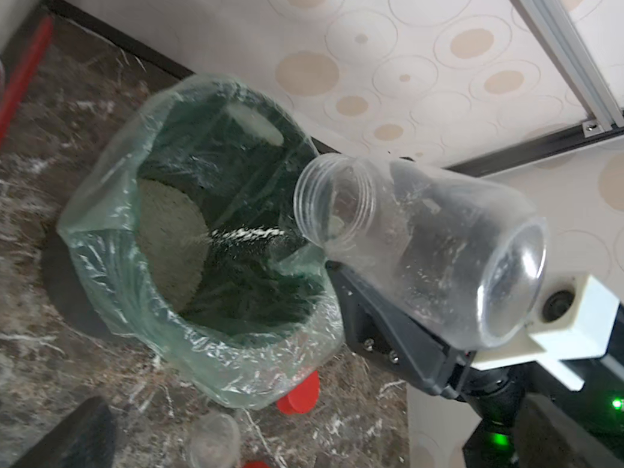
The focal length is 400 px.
At what distance from the camera does point (599, 376) appear (m)? No need to be exact. Tell me briefly.
Answer: Somewhere near 0.19 m.
Which has the larger distance to the camera, point (52, 326) or point (65, 225)? Tell me briefly.
Answer: Point (52, 326) is further away.
Estimate how far from the lens point (591, 95) is. Answer in m. No need to be exact. Tell me briefly.
Answer: About 0.60 m from the camera.
How far does the camera sit from point (84, 136) (m)? No need to be exact. Tell me briefly.
Answer: 0.47 m or so.
